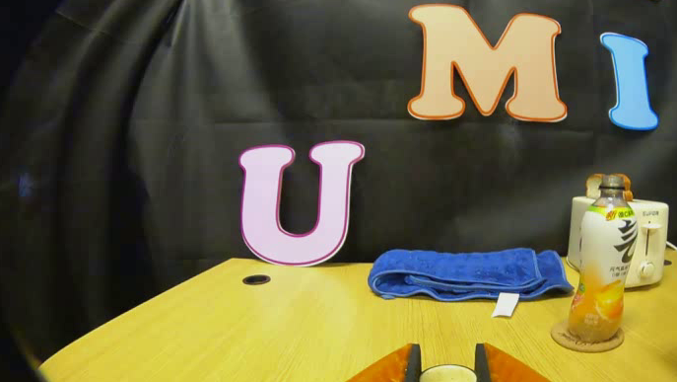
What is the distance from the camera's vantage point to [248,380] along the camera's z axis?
249mm

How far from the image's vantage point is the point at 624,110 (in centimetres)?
45.4

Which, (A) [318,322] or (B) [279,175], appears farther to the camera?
(B) [279,175]

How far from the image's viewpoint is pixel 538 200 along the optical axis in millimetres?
572

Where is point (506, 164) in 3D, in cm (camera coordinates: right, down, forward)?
(34.5, -6.8, 58.9)

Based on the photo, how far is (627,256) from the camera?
0.646ft

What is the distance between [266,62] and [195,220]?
1.571 feet

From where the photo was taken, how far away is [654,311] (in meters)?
0.22

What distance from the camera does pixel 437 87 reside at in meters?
0.62

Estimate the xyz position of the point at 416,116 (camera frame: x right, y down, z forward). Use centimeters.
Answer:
(15.9, -18.2, 64.8)

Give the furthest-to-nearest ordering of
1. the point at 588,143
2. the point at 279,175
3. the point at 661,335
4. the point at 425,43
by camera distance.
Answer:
the point at 279,175 → the point at 425,43 → the point at 588,143 → the point at 661,335

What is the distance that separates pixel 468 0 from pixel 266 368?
2.907ft

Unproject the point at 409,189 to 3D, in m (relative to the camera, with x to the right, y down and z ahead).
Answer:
(0.151, -0.005, 0.664)

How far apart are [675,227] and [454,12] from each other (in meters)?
0.81

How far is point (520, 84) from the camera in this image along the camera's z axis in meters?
0.56

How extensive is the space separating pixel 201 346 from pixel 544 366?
377 mm

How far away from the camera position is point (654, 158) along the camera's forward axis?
43.1 cm

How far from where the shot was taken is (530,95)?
0.55 m

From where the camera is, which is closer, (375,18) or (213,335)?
(213,335)

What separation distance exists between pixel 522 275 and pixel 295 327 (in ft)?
1.22

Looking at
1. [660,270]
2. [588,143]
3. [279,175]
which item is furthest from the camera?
[279,175]

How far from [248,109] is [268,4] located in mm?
372

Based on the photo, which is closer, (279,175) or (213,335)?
(213,335)
